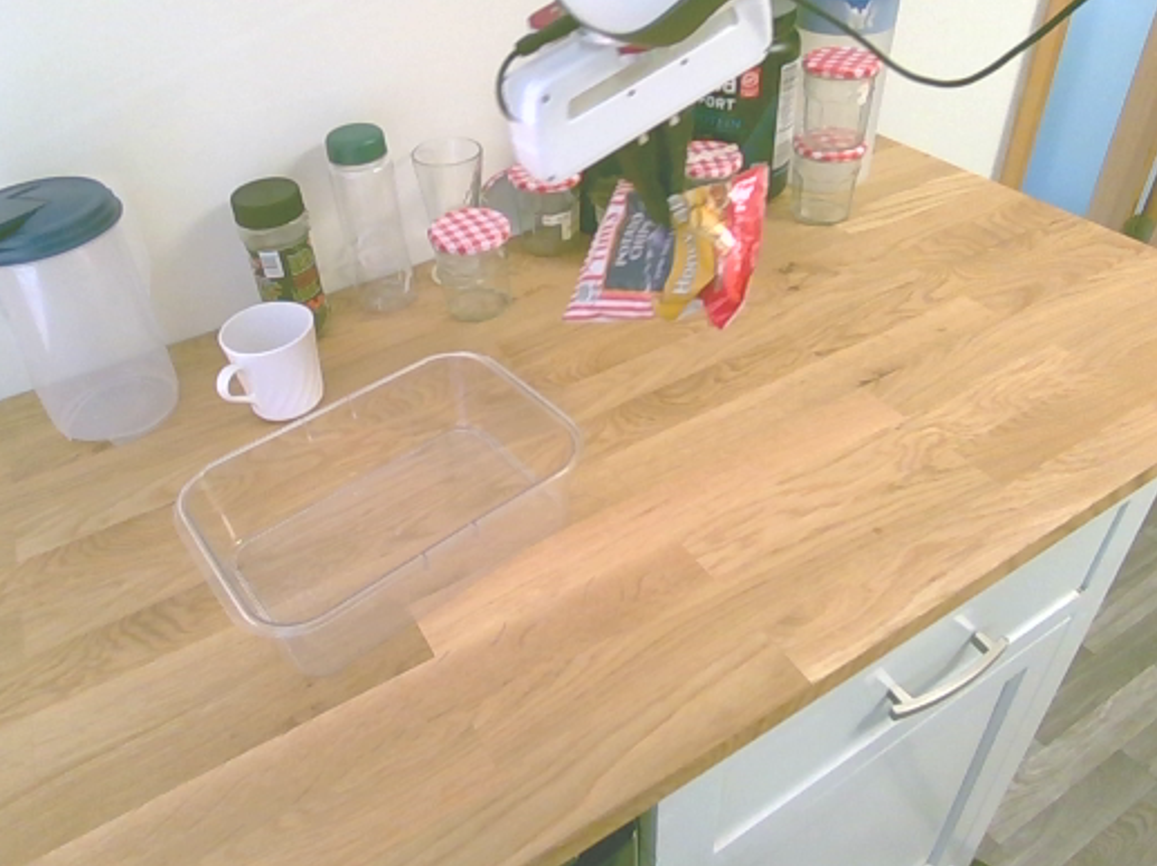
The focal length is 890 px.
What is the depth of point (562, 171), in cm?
58.9
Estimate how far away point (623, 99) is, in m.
0.58
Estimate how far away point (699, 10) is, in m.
0.39
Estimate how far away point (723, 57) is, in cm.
60.8
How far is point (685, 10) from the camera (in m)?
0.39
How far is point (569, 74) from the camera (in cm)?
55.1
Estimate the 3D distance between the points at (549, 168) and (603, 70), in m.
0.07
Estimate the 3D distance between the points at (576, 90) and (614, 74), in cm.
3.1
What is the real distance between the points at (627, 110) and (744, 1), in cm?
10.5
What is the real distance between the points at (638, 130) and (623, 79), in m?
0.04
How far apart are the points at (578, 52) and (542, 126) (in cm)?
5.0
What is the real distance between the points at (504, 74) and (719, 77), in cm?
16.3
